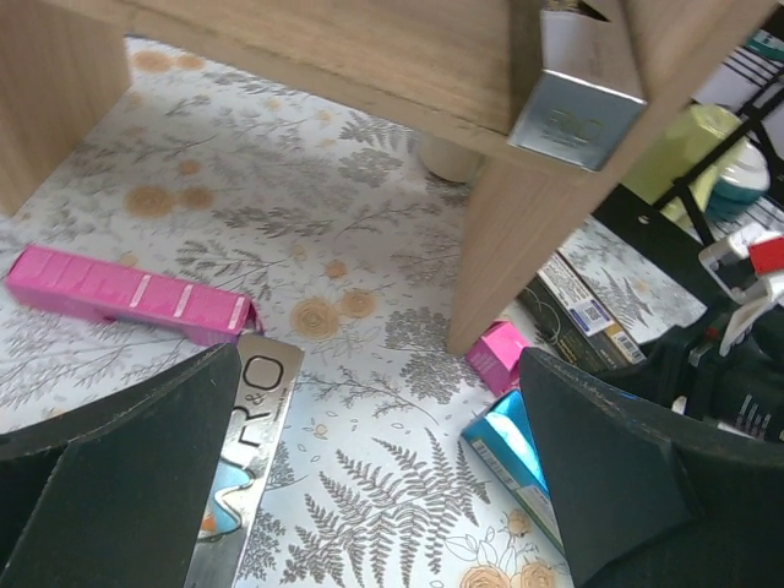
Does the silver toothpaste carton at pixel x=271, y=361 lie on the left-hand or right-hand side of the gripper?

left

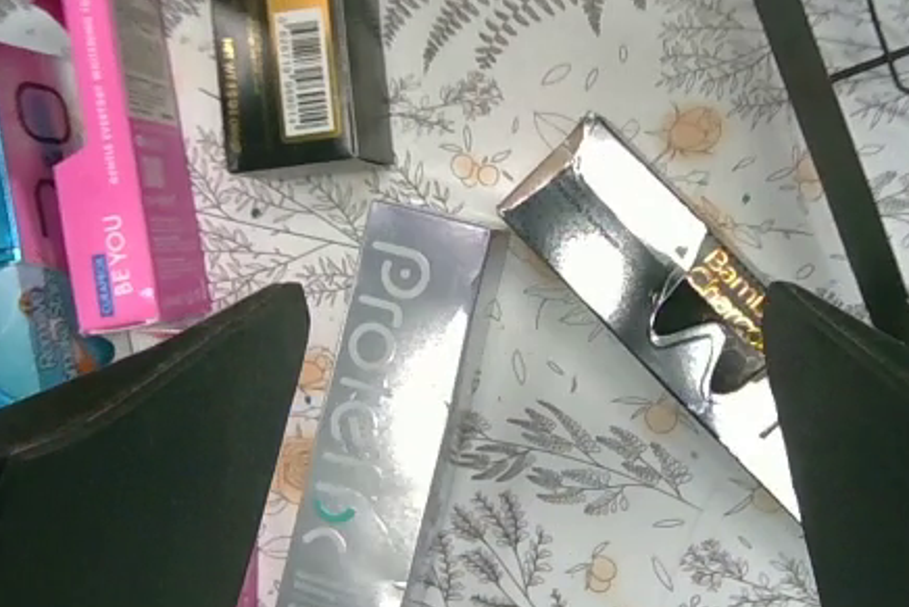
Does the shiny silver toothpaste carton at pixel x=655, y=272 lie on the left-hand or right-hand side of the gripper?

right

